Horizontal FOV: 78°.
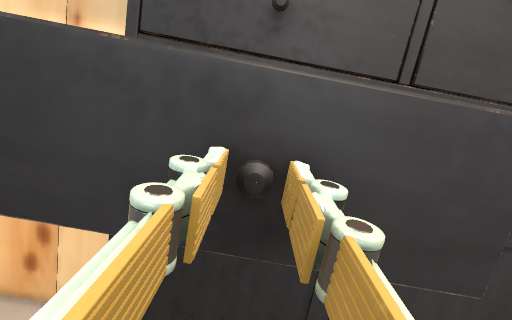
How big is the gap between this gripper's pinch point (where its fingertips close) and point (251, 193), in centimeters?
1.4

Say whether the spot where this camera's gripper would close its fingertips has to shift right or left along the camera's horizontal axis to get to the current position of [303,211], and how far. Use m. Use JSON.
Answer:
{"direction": "right", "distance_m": 0.024}

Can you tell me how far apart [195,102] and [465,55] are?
481mm

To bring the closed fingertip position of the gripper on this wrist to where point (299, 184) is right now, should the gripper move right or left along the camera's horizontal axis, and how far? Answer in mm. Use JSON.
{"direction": "right", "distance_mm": 25}

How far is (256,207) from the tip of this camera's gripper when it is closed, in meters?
0.05

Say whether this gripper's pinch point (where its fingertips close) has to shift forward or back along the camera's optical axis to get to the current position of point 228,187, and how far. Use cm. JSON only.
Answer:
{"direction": "forward", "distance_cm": 4.5}

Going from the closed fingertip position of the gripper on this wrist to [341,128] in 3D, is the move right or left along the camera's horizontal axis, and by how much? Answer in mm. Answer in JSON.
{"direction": "right", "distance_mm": 63}

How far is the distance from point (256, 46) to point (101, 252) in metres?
0.46

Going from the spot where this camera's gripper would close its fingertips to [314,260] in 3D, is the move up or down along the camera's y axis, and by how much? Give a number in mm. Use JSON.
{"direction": "down", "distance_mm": 25}

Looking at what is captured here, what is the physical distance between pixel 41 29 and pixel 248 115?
154mm

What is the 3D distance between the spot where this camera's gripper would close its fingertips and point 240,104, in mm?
66

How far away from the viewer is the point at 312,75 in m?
0.22

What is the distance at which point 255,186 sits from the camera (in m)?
0.21

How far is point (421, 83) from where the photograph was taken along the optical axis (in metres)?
0.51

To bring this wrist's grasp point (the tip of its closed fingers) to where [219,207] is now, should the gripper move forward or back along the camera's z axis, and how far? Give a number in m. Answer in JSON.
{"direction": "forward", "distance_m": 0.049}

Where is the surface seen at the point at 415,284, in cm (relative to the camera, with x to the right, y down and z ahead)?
(13.3, 10.4, 26.3)

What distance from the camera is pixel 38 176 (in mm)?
244

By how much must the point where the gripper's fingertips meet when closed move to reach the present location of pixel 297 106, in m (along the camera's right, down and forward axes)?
(0.030, -0.056, 0.029)

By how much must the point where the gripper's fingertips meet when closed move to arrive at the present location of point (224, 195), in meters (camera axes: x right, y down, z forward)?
(-0.024, 0.010, 0.046)

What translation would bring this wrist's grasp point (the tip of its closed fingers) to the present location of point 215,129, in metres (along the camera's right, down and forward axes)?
(-0.029, -0.040, 0.034)
